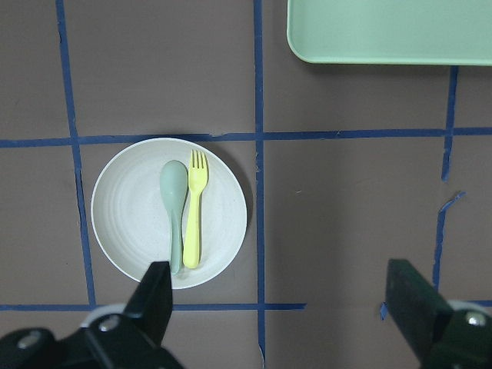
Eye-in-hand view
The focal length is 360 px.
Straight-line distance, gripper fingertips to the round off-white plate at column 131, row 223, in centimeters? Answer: Roughly 37 centimeters.
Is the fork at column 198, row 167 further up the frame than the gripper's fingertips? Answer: Yes.
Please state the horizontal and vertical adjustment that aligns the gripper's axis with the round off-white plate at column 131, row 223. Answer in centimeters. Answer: Left: 18 centimeters; down: 8 centimeters.
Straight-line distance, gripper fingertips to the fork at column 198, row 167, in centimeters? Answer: Roughly 32 centimeters.
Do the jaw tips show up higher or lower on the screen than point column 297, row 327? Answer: Higher.
